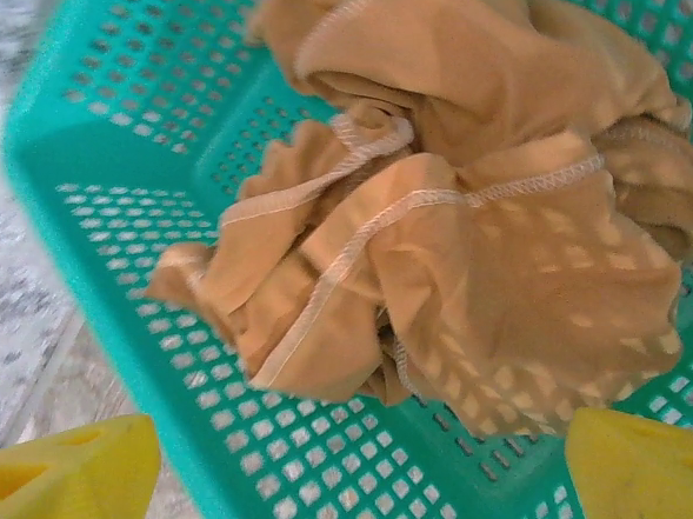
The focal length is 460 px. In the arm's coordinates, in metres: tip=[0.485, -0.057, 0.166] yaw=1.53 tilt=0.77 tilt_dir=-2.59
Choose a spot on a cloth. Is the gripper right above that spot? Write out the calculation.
Cloth: pixel (446, 245)
Going straight down, the gripper lands at: (477, 391)
Gap right in the picture ≈ 0.001 m
Gap up in the picture ≈ 0.049 m
Picture right, in the arm's axes = (cos(yaw), sin(yaw)) = (cos(1.53), sin(1.53)) = (0.041, 0.999)
Picture up, in the arm's axes = (-sin(yaw), cos(yaw)) = (-0.999, 0.041)
Move = gap right × picture right + gap up × picture up = 0.001 × (0.041, 0.999) + 0.049 × (-0.999, 0.041) = (-0.049, 0.003) m
Target = tip + move = (0.485, -0.057) + (-0.049, 0.003) = (0.436, -0.054) m
Length of the move = √((-0.049)² + 0.003²) = 0.049 m
Lined up (within 0.02 m)? 0.049 ≥ 0.02, so no
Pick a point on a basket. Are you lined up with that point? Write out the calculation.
Basket: pixel (146, 110)
Going straight down, the gripper lands at: (477, 391)
Gap right in the picture ≈ -0.189 m
Gap up in the picture ≈ 0.159 m
Picture right, in the arm's axes = (cos(yaw), sin(yaw)) = (cos(1.53), sin(1.53)) = (0.041, 0.999)
Picture up, in the arm's axes = (-sin(yaw), cos(yaw)) = (-0.999, 0.041)
Move = gap right × picture right + gap up × picture up = -0.189 × (0.041, 0.999) + 0.159 × (-0.999, 0.041) = (-0.167, -0.182) m
Target = tip + move = (0.485, -0.057) + (-0.167, -0.182) = (0.318, -0.239) m
Length of the move = √((-0.167)² + (-0.182)²) = 0.247 m
Lined up (within 0.02 m)? 0.247 ≥ 0.02, so no
